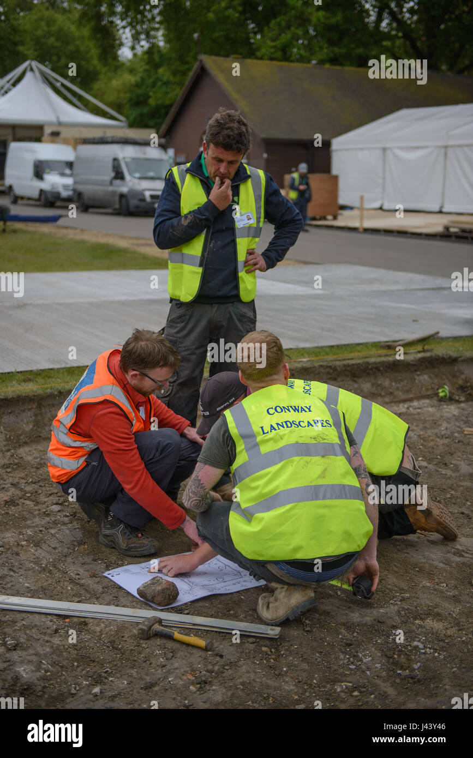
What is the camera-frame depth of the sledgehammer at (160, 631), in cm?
329.1
